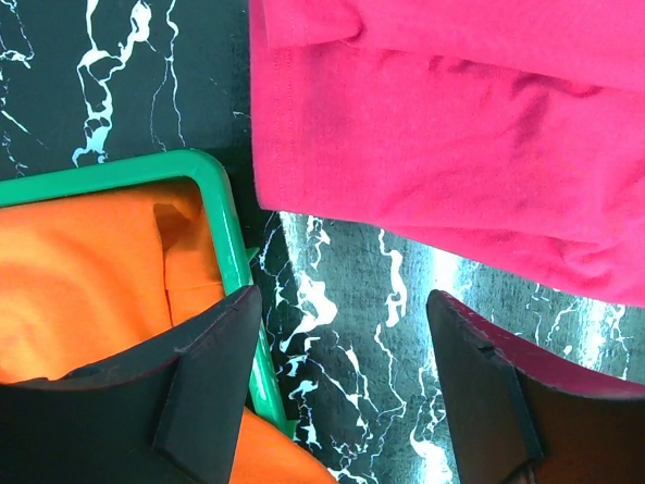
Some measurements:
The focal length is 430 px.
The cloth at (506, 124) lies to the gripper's right.
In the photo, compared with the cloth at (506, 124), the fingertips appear lower.
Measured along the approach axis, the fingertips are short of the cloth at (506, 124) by 13 centimetres.
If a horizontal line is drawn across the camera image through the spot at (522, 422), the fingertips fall above it.
